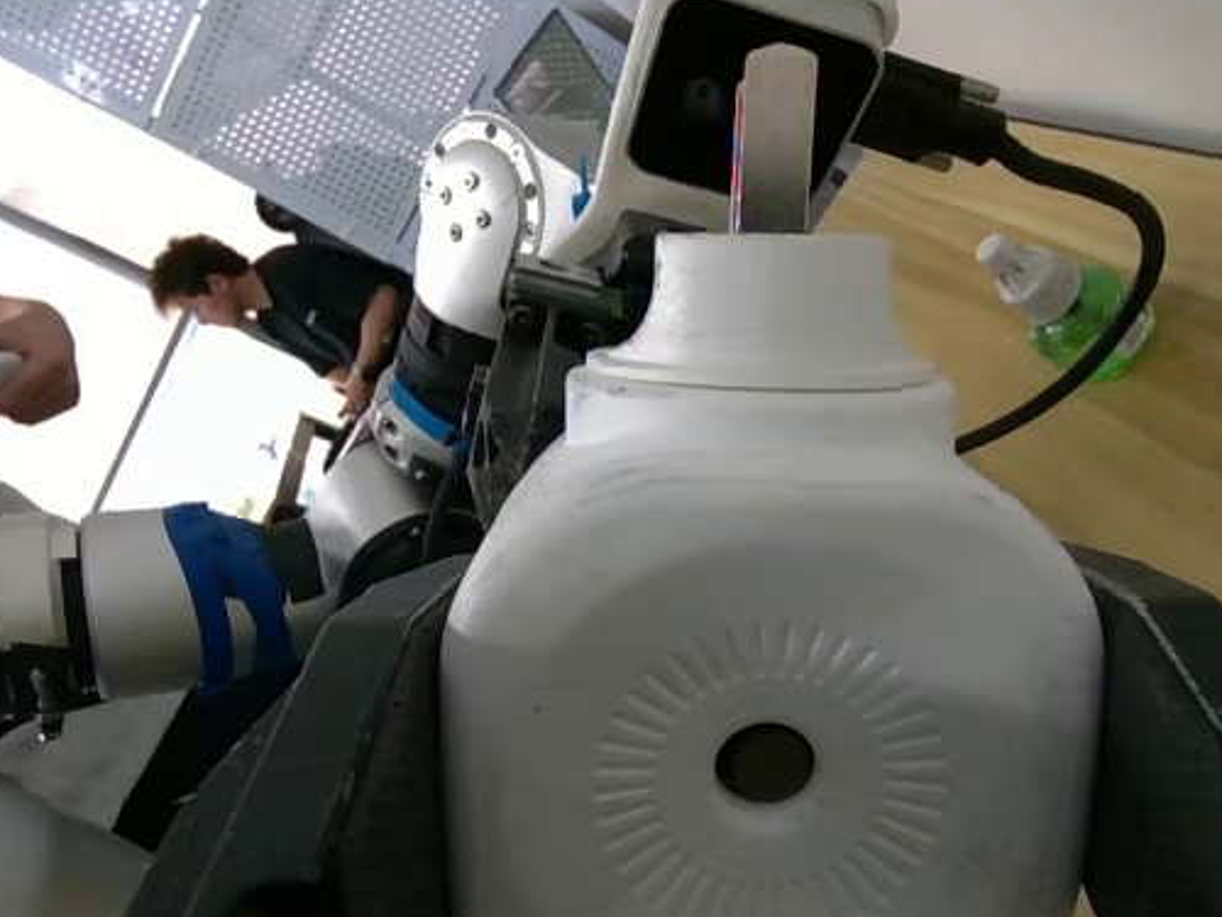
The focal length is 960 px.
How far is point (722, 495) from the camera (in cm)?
7.5
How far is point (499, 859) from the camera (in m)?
0.081
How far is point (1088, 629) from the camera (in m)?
0.080
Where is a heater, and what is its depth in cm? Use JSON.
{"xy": [766, 725], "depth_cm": 8.0}
